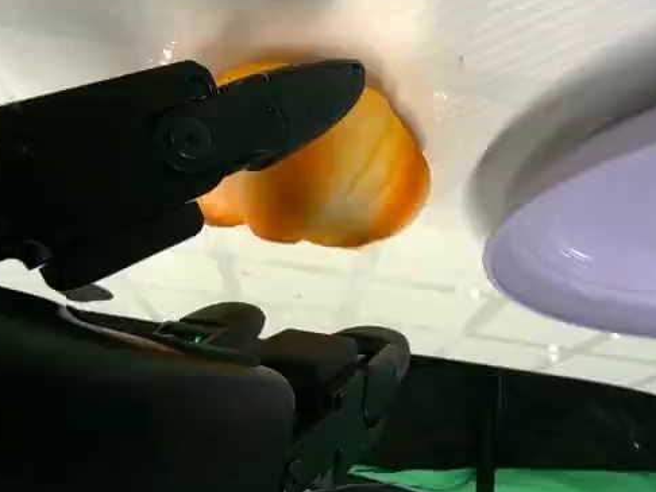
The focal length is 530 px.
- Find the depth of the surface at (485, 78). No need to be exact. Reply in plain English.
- Roughly 0.17 metres from the viewpoint.
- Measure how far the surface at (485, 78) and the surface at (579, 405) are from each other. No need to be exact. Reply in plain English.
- It's about 0.74 metres.
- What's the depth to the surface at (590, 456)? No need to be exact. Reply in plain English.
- Depth: 0.76 metres.
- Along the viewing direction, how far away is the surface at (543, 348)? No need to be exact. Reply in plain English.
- Roughly 0.41 metres from the viewpoint.
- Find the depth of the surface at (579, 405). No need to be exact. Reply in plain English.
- 0.77 metres or so.
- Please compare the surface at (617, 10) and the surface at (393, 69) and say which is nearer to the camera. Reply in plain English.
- The surface at (617, 10) is nearer.
